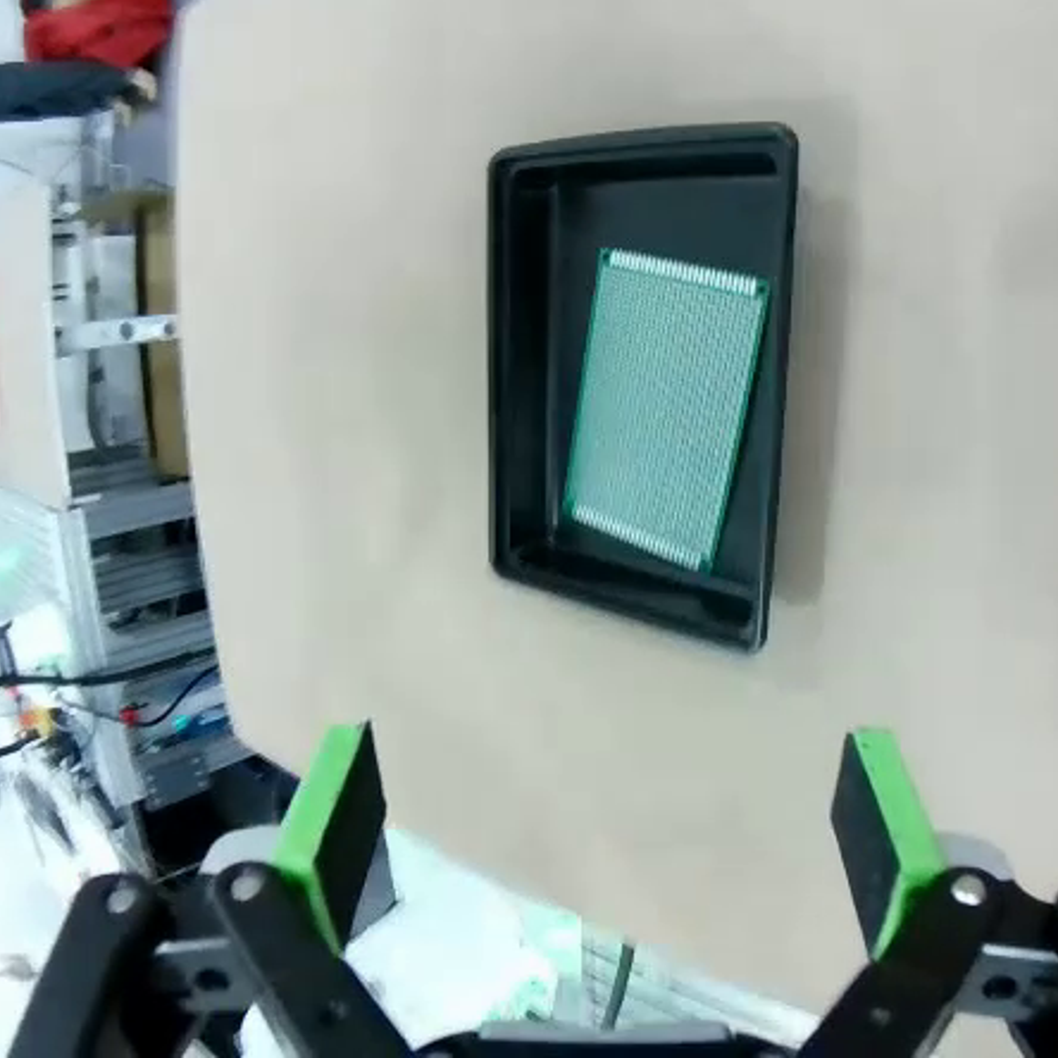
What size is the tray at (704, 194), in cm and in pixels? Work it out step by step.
Actual size ≈ 18.6 cm
Edge pixels: (624, 613), (644, 132)
Size in pixels = √((644 − 624)² + (613 − 132)²) = 481 px
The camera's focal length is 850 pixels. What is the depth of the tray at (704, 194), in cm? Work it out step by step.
Distance from the camera = focal length × actual size / size in pixels = 850 × 18.6 / 481 = 32.9 cm
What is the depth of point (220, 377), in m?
0.561
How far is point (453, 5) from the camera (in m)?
0.370
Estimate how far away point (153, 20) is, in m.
2.010
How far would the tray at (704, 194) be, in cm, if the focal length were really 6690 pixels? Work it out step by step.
Distance from the camera = focal length × actual size / size in pixels = 6690 × 18.6 / 481 = 258.7 cm
